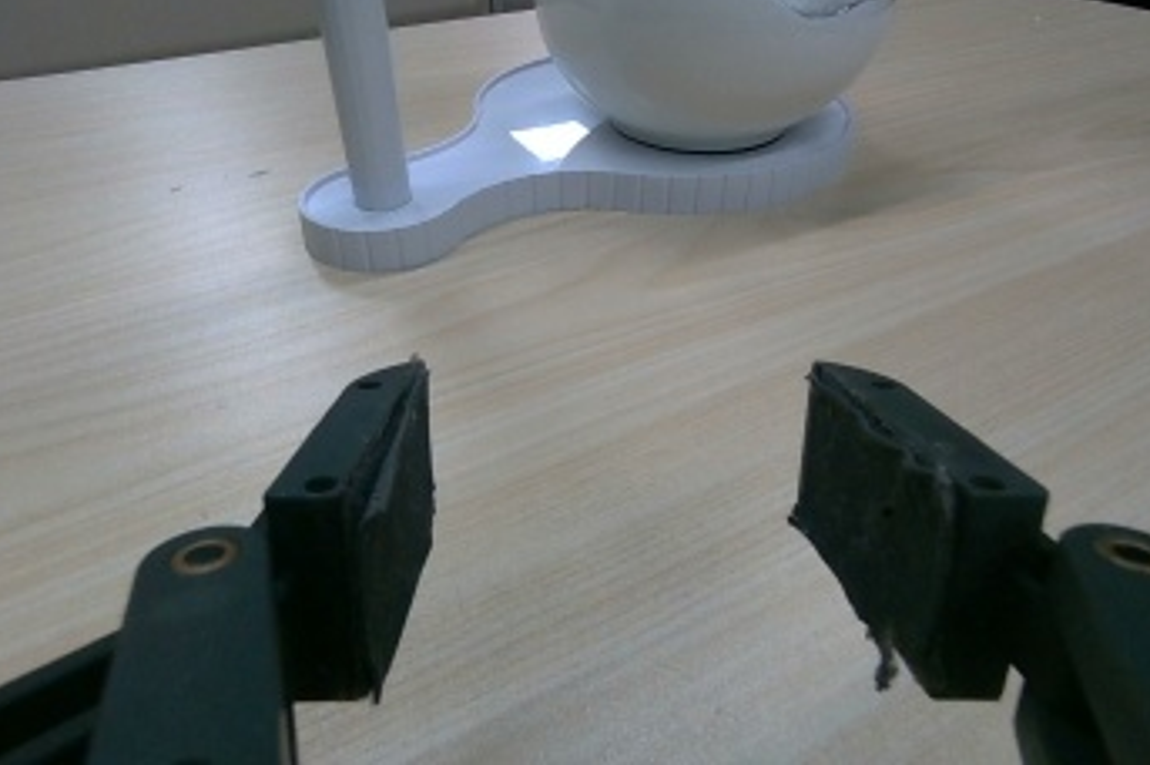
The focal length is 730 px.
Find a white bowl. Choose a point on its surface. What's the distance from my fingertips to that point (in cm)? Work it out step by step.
Where the fingertips would meet: pixel (621, 410), depth ≈ 11.4 cm
White bowl: pixel (705, 68), depth ≈ 23.7 cm
Ahead = object depth − fingertip depth = 23.7 − 11.4 = 12.3 cm
Right of the fingertips ≈ 3.8 cm
Down from the fingertips ≈ -10.4 cm
Distance = √(ahead² + right² + down²) = √(12.3² + 3.8² + (-10.4)²) = 16.5 cm
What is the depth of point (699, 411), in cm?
18.5
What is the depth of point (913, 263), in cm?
24.5
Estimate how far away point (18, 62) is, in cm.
123.6
